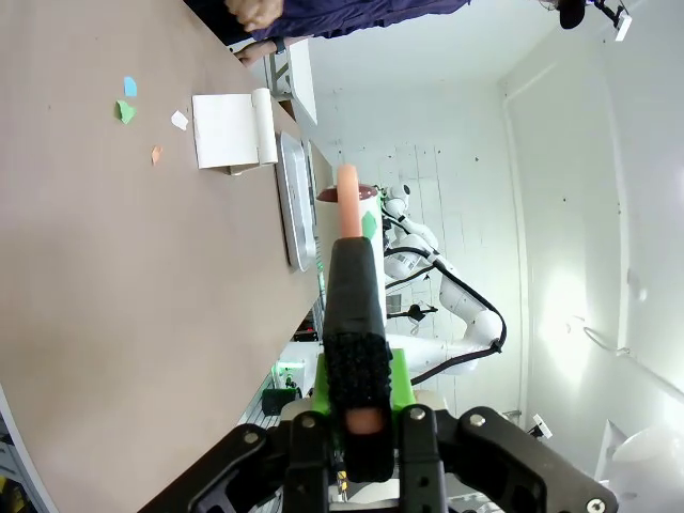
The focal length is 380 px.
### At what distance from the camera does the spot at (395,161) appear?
4290 mm.

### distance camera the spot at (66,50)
206 mm.

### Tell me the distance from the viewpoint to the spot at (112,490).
228 mm.

